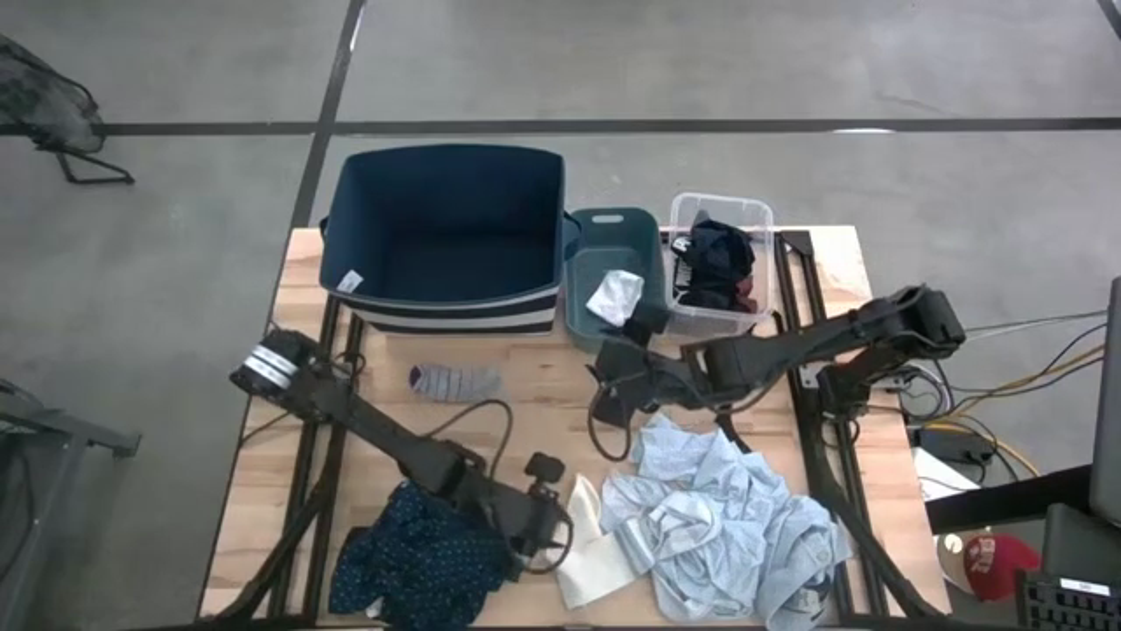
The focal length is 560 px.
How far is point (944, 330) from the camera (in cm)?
66.1
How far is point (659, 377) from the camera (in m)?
0.669
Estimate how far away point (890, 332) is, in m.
0.638
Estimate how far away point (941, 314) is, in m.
0.669
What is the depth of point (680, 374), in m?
0.686
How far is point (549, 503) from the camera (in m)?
0.761
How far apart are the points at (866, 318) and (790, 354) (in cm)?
9.4
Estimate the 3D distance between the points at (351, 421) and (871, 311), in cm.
63.3
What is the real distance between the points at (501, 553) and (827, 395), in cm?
57.4
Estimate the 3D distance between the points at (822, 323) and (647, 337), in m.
0.241
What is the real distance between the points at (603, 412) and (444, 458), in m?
0.230
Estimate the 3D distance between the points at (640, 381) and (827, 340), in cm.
22.7
